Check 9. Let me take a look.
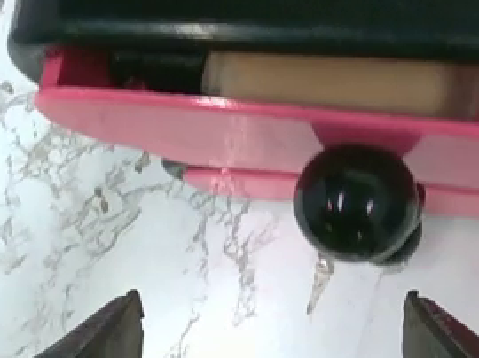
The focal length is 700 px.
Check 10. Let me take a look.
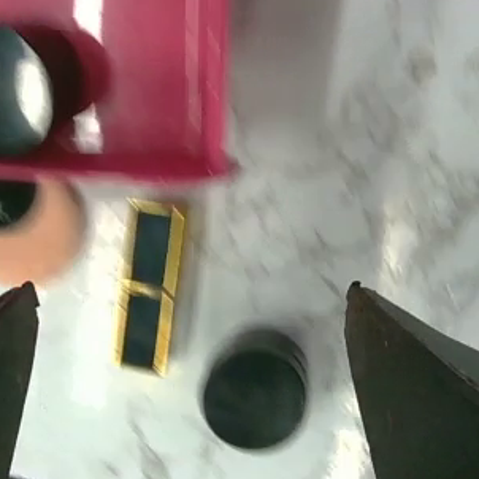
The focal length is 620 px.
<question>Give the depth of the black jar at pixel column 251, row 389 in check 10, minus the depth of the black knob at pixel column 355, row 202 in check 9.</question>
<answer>9.0 cm.</answer>
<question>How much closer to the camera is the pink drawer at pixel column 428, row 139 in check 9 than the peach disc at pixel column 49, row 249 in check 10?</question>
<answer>12.8 cm.</answer>
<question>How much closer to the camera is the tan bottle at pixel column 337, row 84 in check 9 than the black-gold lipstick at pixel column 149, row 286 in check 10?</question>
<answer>10.7 cm.</answer>
